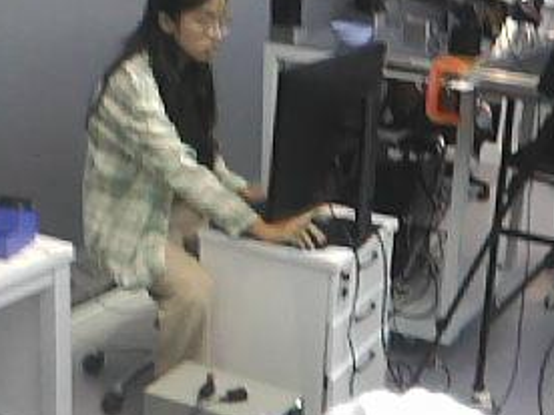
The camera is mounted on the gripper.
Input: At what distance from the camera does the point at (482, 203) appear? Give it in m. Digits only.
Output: 2.98
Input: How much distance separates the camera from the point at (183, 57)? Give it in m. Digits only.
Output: 2.34
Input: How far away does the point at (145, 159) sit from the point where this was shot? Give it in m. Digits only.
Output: 2.30
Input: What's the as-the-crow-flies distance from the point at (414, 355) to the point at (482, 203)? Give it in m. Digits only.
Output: 0.63
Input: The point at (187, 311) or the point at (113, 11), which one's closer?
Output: point at (187, 311)
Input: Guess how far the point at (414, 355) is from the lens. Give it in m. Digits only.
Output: 3.31
